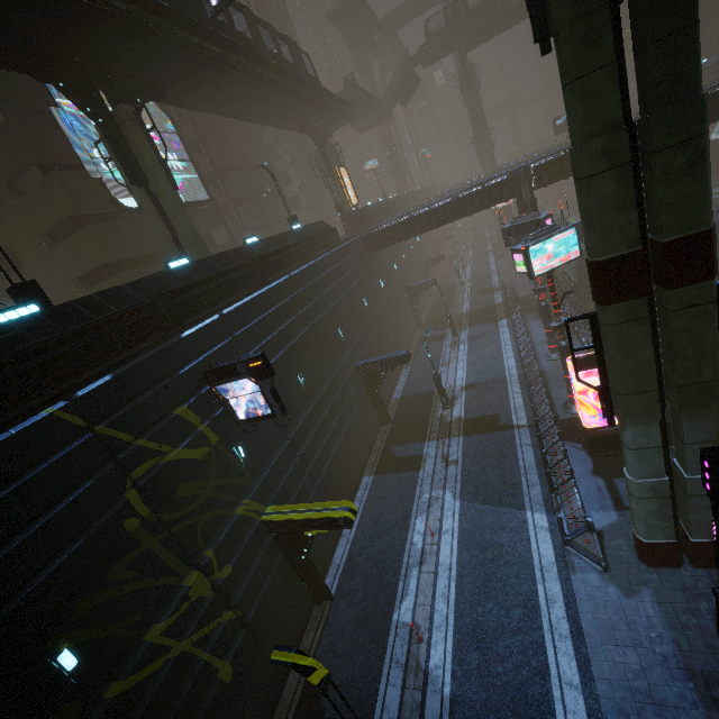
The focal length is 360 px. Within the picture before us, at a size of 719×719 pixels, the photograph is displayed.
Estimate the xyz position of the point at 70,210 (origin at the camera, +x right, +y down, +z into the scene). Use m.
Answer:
(-16.53, -8.51, 20.55)

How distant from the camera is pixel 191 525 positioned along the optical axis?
10898mm

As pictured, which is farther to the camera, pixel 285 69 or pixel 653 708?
pixel 285 69

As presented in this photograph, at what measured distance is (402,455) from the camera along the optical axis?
2131 centimetres

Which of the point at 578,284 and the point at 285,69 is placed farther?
the point at 578,284

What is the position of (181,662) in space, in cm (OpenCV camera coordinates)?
(-472, 802, 952)

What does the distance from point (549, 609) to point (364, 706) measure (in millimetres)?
6522

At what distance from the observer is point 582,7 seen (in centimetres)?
637

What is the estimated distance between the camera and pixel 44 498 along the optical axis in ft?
25.5

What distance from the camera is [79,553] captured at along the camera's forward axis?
319 inches

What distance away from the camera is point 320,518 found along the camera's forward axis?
12.2 m

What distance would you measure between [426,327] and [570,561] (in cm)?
2926

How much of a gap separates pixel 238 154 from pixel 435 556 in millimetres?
38624

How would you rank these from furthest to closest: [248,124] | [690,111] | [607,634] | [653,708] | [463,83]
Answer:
[463,83]
[248,124]
[607,634]
[653,708]
[690,111]

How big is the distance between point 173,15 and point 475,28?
49029mm

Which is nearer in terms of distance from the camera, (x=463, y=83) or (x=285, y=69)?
(x=285, y=69)

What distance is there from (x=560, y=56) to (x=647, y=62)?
1.49m

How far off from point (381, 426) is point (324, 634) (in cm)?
1319

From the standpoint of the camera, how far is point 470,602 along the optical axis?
495 inches

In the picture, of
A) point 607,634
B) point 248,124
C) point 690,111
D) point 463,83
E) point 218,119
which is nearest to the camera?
point 690,111

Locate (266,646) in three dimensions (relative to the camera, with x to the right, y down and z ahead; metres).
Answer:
(-3.19, 9.87, 12.36)

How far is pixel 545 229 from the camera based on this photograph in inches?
625

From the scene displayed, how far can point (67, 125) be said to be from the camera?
68.7ft
